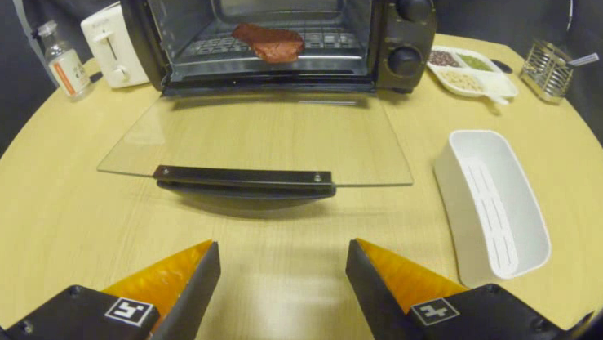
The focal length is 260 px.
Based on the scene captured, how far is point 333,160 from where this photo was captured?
24.7cm

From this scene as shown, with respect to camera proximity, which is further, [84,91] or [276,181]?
[84,91]

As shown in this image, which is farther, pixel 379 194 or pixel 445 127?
pixel 445 127

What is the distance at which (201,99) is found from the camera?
323mm

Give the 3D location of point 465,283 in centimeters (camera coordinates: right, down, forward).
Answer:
(12.4, 10.1, 15.0)

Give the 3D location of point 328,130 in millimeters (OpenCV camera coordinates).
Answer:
(29, -48, 276)

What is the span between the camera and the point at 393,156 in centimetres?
24.9

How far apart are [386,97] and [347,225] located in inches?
8.13

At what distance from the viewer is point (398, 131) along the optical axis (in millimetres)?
273

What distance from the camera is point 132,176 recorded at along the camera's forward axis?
23.6 cm

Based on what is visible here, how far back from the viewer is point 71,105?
1.151 feet

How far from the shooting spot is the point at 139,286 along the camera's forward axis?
0.286 ft

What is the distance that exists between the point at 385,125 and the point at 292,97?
4.77 inches

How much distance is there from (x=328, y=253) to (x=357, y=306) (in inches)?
2.07

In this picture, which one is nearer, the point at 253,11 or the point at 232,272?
the point at 232,272

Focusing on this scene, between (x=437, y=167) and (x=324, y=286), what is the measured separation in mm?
156

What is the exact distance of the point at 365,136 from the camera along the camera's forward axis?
269 mm

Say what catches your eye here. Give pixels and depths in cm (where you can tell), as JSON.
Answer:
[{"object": "wire holder", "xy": [547, 69]}, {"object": "small bottle", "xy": [64, 61]}, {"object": "dark handle", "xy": [245, 178], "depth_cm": 18.6}, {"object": "empty white tray", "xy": [495, 205], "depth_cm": 19.5}, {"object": "black toaster oven", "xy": [401, 21], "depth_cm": 21.2}, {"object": "round wooden table", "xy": [43, 205]}]
